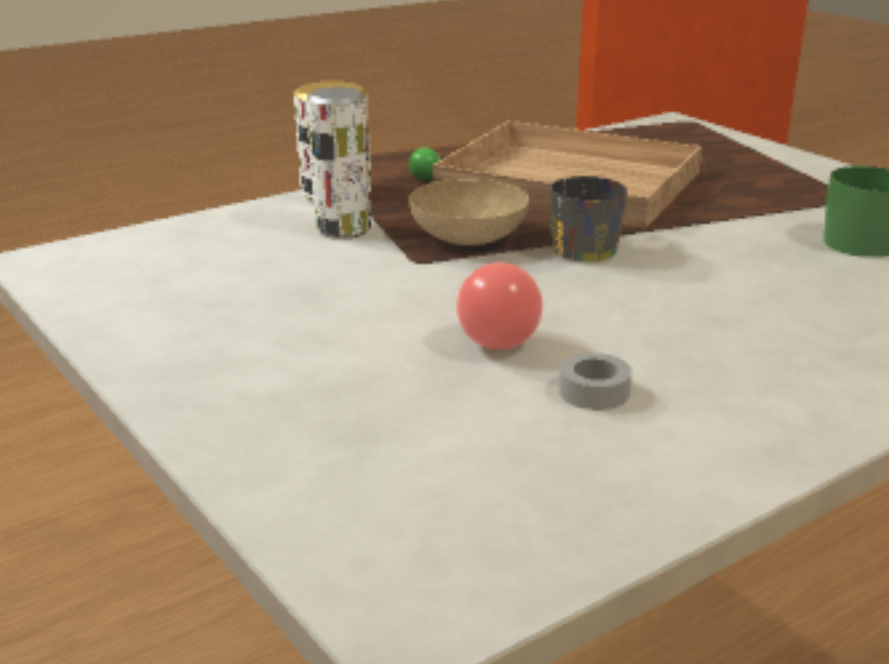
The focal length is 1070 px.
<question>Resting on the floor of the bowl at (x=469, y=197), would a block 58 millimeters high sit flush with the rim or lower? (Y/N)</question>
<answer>N</answer>
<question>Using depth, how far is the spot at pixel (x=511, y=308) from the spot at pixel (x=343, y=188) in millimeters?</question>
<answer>roughly 295 millimeters</answer>
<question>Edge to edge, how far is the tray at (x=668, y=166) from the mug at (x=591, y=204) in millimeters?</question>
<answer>roughly 14 millimeters</answer>
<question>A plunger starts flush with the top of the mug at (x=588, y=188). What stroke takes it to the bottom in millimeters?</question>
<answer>roughly 54 millimeters</answer>
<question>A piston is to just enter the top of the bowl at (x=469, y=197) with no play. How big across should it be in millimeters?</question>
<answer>roughly 111 millimeters</answer>
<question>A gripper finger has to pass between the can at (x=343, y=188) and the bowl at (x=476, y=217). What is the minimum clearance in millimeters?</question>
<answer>roughly 43 millimeters</answer>
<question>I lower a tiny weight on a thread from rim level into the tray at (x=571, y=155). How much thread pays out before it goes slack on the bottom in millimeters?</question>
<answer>roughly 28 millimeters</answer>
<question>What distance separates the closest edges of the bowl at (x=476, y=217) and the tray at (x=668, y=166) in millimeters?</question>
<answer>roughly 46 millimeters</answer>
